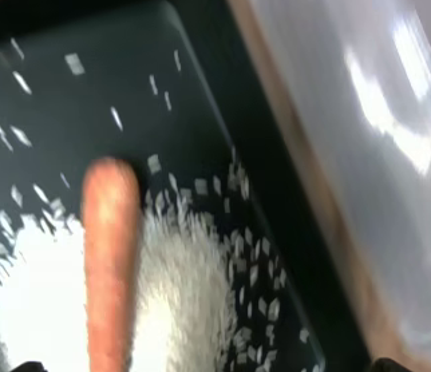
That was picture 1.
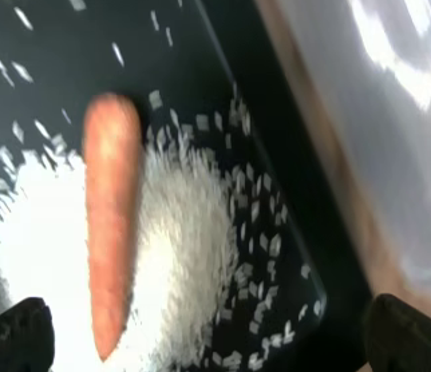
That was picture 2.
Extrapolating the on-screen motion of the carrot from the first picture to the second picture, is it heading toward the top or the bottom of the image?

the top

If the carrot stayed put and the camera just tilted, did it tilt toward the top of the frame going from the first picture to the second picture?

no

